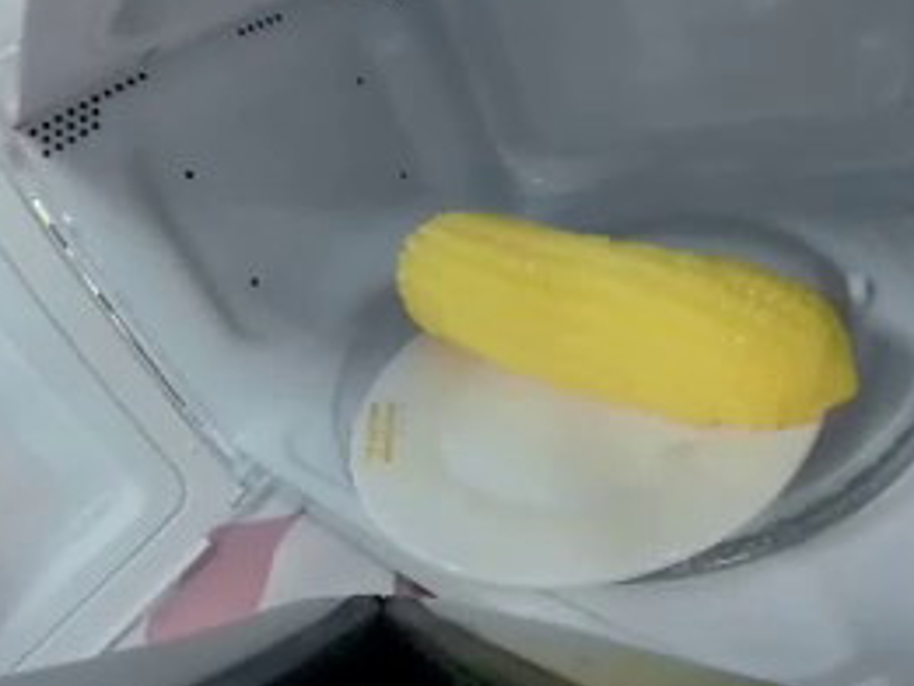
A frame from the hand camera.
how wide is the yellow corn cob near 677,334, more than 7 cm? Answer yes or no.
No.

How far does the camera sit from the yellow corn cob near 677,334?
11.8 cm.

